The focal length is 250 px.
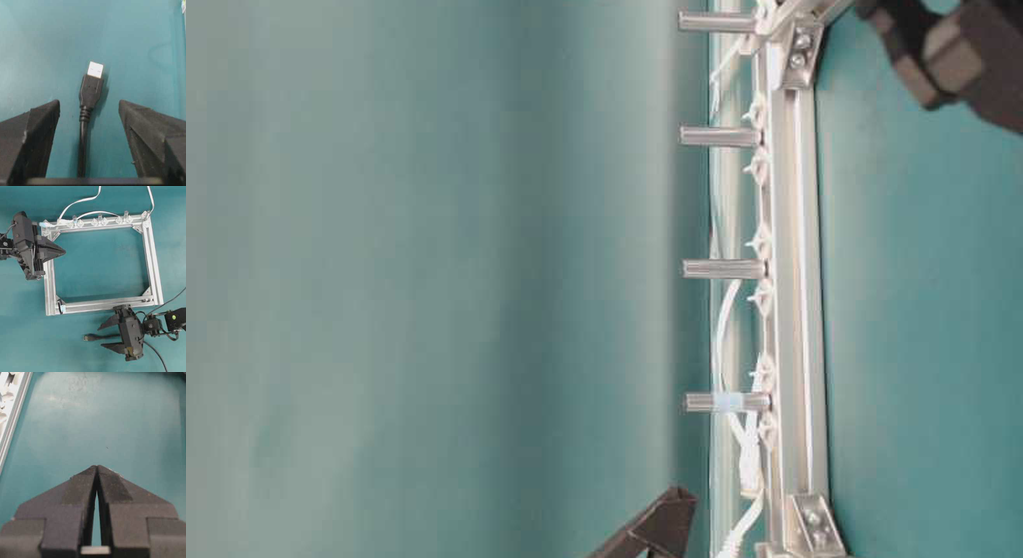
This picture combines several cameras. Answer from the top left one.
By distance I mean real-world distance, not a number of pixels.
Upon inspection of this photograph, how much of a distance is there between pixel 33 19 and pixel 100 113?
0.113 metres

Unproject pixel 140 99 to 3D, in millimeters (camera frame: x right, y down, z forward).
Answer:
(37, 5, 198)

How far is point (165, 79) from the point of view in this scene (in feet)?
0.682

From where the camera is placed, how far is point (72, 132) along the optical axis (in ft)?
0.597

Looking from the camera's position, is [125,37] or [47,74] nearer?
[47,74]

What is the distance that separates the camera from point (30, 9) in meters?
0.239

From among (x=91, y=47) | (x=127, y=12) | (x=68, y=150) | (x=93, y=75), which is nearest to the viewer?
(x=68, y=150)

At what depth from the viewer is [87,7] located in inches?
9.57

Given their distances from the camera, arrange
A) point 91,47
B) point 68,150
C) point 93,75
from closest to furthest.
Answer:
point 68,150, point 93,75, point 91,47

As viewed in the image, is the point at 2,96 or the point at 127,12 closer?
the point at 2,96

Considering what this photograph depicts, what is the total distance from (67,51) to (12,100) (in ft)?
0.207

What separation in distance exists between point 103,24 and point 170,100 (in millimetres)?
92

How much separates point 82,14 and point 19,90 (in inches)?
3.80

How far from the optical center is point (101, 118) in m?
0.188

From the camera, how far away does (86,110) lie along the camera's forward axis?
0.182 meters

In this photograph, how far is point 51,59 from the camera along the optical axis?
0.212m

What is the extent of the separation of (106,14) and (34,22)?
6.7cm

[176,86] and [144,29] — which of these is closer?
[176,86]

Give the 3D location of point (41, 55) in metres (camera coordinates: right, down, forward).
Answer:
(-0.044, -0.032, 0.214)

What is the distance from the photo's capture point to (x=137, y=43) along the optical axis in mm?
225

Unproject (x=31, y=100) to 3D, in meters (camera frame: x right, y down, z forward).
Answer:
(-0.048, 0.006, 0.193)

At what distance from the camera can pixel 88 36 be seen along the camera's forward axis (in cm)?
22.6
